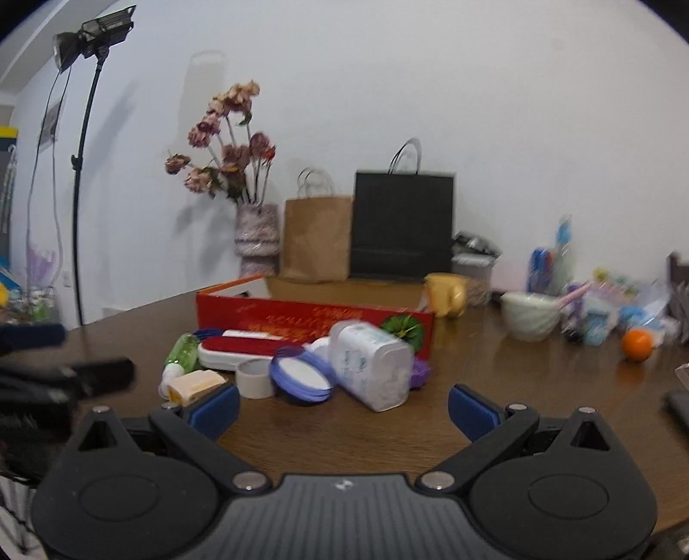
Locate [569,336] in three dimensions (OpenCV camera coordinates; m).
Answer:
(0.425, 0.047, 0.501)

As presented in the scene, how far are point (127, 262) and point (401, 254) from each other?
1124 mm

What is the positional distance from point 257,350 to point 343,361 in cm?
10.4

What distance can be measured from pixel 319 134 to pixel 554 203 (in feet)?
2.368

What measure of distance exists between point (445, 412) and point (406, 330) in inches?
5.06

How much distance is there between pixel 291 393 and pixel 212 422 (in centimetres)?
18.1

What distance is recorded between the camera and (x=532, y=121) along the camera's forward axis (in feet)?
2.295

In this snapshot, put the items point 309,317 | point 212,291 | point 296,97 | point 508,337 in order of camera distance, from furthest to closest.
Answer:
1. point 296,97
2. point 508,337
3. point 212,291
4. point 309,317

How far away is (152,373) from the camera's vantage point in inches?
12.80

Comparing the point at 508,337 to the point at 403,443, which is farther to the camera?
the point at 508,337

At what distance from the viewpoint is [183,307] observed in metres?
0.639

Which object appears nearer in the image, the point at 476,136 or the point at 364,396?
the point at 364,396

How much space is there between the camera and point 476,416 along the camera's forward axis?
0.108 metres

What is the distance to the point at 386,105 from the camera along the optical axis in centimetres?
79.0

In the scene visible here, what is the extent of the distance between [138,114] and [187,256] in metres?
0.735

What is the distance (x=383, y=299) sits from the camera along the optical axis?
0.608m

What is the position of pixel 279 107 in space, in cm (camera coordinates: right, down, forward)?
(-21.1, -65.0, 85.5)

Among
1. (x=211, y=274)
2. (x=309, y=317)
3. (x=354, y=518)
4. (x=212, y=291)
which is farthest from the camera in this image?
(x=211, y=274)

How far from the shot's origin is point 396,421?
270mm

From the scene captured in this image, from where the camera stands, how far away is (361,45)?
0.753 m

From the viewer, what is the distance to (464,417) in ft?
0.388

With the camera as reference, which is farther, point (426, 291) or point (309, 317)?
point (426, 291)

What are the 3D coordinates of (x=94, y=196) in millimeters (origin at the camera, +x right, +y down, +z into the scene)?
(-1202, -548, 1104)
